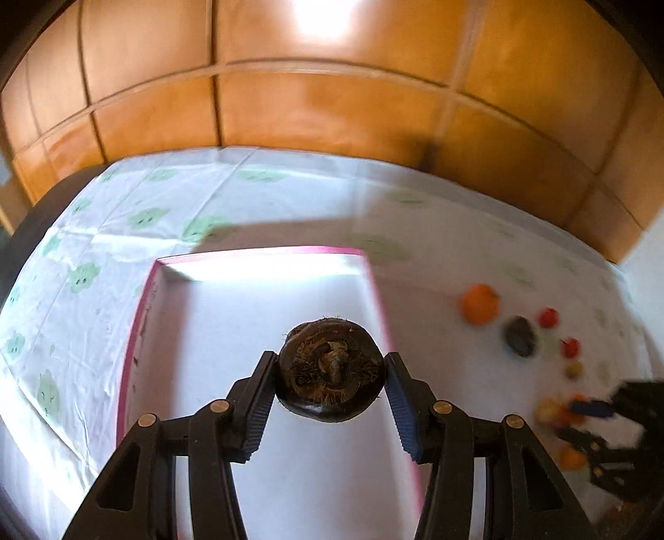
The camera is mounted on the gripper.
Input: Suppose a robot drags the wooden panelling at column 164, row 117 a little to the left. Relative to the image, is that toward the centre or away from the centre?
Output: Away from the centre
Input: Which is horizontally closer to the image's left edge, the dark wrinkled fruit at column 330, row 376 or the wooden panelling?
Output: The wooden panelling
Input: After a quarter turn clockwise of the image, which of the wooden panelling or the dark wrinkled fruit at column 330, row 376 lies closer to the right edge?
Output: The wooden panelling
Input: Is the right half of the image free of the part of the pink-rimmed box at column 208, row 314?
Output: Yes
